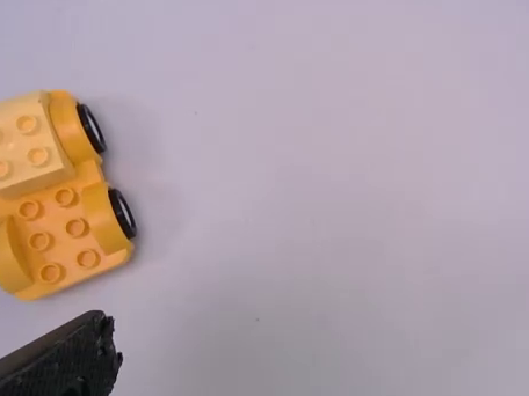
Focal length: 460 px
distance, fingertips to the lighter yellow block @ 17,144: 18.0 cm
